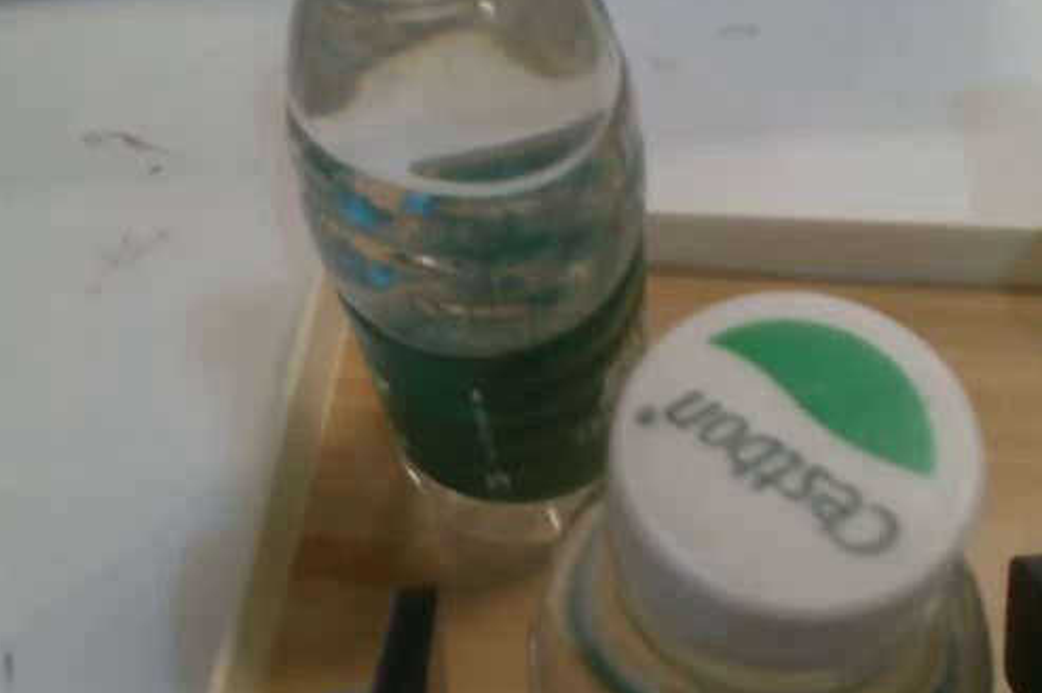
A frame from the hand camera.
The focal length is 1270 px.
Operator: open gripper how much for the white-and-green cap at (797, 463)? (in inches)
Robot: 1.2 inches.
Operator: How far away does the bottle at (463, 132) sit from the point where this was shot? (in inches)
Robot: 7.3 inches.
